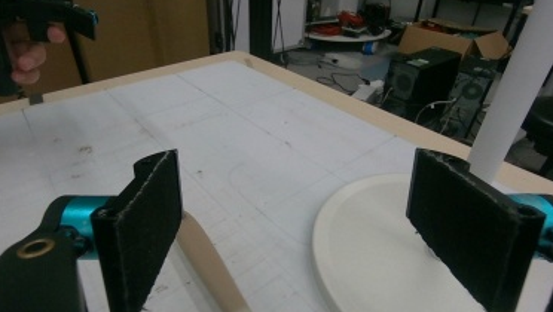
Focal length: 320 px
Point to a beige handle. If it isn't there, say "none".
(211,272)
